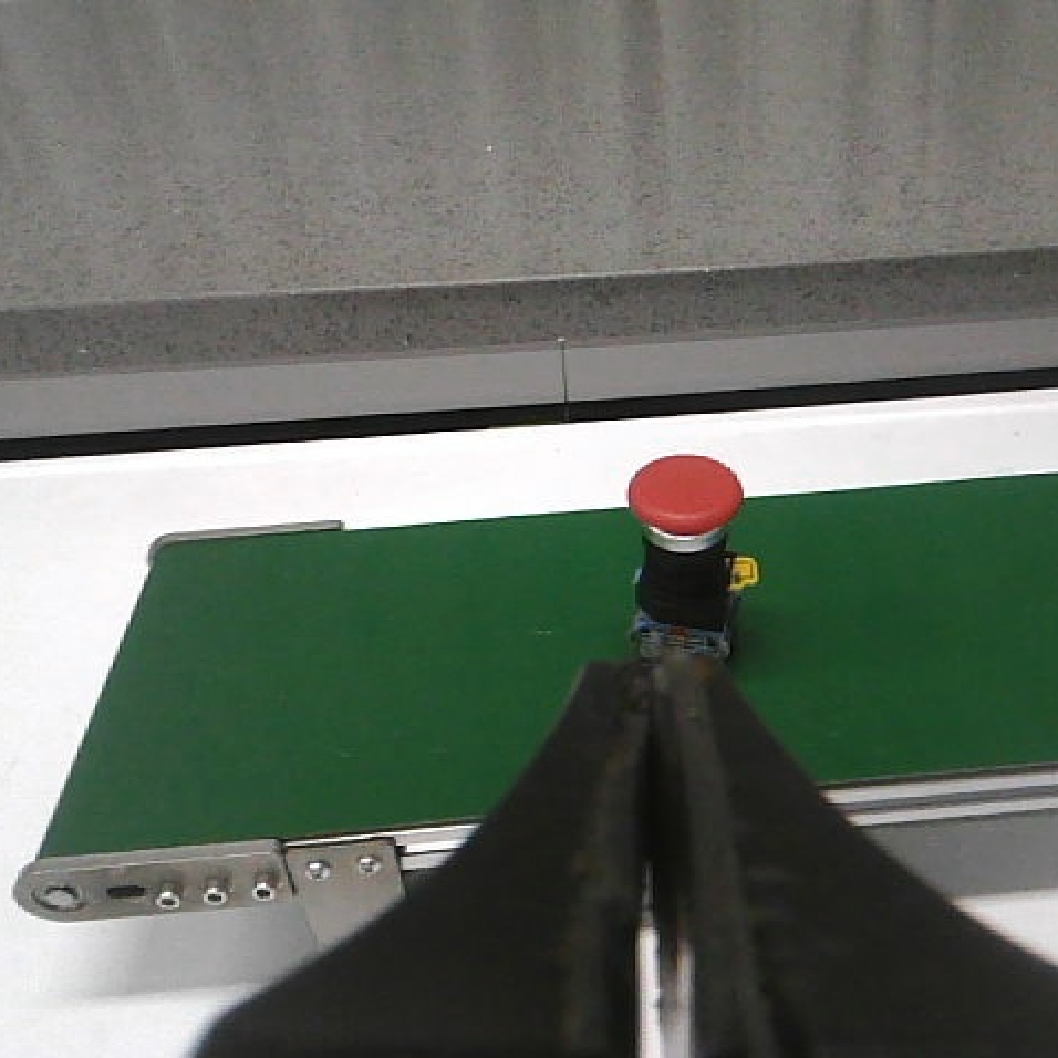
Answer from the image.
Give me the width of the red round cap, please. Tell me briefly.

Just about 3.7 cm.

